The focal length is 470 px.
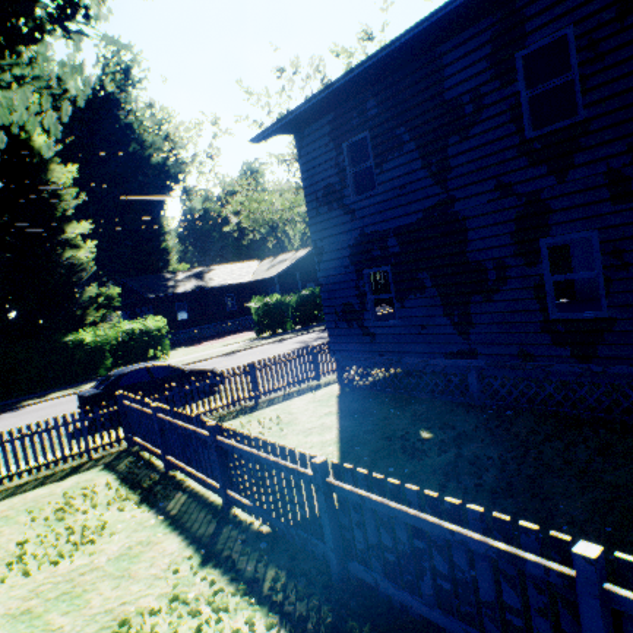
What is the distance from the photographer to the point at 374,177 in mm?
12195

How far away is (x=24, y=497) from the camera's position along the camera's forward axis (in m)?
9.90

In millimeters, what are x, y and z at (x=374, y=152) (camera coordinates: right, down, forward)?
(1484, -4195, 12065)

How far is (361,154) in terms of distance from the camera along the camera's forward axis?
12.9 metres

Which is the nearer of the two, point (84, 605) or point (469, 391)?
point (84, 605)

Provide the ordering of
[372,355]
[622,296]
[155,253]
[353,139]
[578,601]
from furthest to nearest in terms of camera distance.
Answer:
[155,253] → [372,355] → [353,139] → [622,296] → [578,601]

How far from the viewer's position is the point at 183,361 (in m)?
27.3

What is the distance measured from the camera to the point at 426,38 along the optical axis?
9683 mm

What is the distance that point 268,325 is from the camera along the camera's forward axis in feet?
112

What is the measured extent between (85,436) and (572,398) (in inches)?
445

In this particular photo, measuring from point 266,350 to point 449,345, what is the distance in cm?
1680

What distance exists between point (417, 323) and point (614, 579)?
24.9ft

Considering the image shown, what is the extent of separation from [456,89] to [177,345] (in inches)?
1325

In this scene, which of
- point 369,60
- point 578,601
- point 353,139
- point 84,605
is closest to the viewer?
point 578,601

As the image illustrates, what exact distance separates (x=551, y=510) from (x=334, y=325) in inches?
357

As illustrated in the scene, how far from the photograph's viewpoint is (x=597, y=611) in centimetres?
306

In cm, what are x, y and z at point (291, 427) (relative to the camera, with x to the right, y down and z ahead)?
(-64, 279, 1169)

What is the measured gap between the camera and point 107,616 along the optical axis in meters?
5.54

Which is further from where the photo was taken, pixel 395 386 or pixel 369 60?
pixel 395 386

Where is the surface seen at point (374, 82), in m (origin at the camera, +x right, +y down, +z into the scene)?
(1.41, -5.70, 11.48)

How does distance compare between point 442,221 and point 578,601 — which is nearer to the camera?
point 578,601

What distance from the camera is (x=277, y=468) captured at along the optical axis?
621 centimetres

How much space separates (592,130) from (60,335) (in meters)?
26.4
